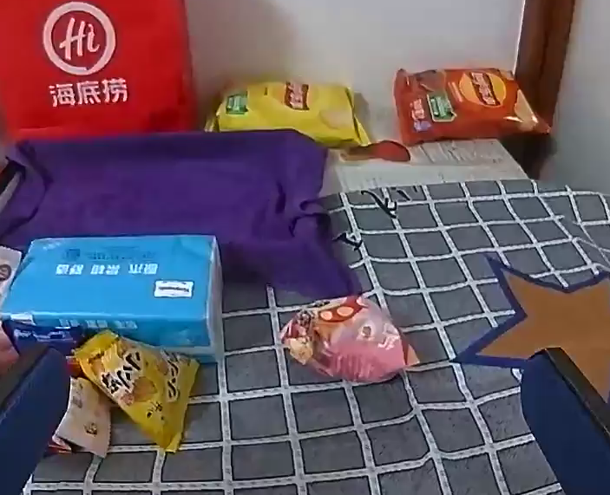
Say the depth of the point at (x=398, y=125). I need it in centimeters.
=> about 68.1 cm
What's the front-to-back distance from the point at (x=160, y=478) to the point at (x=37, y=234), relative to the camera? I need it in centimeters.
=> about 18.9 cm
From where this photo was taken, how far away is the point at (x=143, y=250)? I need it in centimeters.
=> about 38.2 cm
